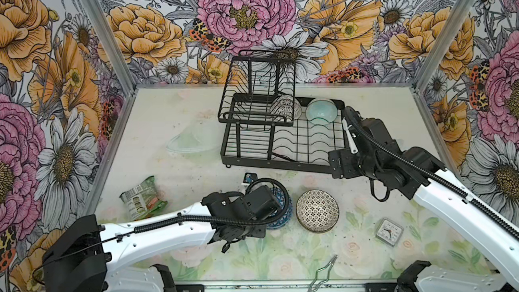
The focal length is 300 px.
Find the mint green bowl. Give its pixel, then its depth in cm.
(315, 112), 109.5 cm
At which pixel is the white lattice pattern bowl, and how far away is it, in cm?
(292, 109), 83.3 cm
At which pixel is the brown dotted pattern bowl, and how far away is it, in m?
(318, 211), 0.876 m
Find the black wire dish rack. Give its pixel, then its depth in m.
(261, 117), 0.870 m
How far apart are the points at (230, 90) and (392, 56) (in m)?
0.682
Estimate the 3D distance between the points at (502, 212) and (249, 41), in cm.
94.5
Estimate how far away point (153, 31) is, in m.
1.089
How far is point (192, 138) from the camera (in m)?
1.083
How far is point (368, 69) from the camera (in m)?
1.228
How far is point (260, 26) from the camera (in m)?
1.070
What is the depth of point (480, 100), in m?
0.939
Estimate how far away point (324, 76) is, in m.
1.252
